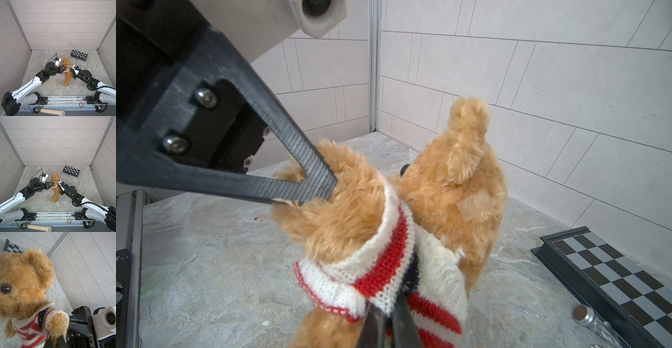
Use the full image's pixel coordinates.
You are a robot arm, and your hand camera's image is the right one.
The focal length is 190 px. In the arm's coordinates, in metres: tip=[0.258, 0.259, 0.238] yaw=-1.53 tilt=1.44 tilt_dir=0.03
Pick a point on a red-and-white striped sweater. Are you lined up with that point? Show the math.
Red-and-white striped sweater: pixel (380, 271)
Where the gripper would land, going straight down: (381, 299)
Offset right in the image ≈ -0.001 m
Offset up in the image ≈ -0.003 m
Image right, in the arm's axes = (cos(yaw), sin(yaw)) = (cos(-1.53), sin(-1.53)) = (0.041, -0.999)
Image up, in the arm's axes = (-sin(yaw), cos(yaw)) = (0.999, 0.041)
Move = offset right × image right + offset up × image up = -0.001 × (0.041, -0.999) + (-0.003) × (0.999, 0.041) = (-0.003, 0.001) m
New position = tip + move = (0.258, 0.259) + (-0.003, 0.001) = (0.255, 0.260) m
Length of the move = √((-0.003)² + 0.001²) = 0.003 m
Lined up (within 0.02 m)? 0.003 < 0.02, so yes
